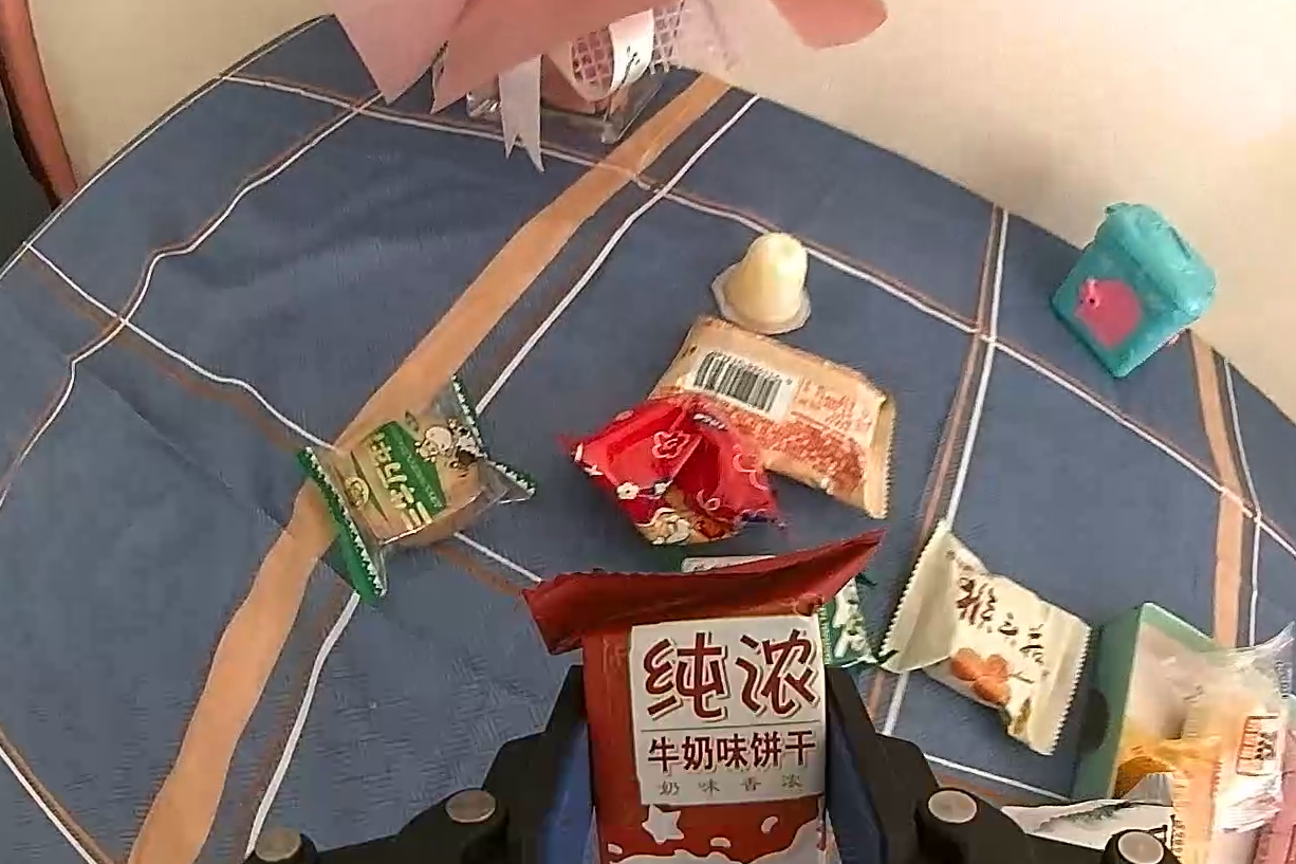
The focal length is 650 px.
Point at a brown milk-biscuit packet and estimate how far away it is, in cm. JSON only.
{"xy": [820, 425], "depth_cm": 24.3}
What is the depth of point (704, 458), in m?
0.21
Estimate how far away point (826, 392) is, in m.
0.25
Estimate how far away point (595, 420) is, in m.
0.26
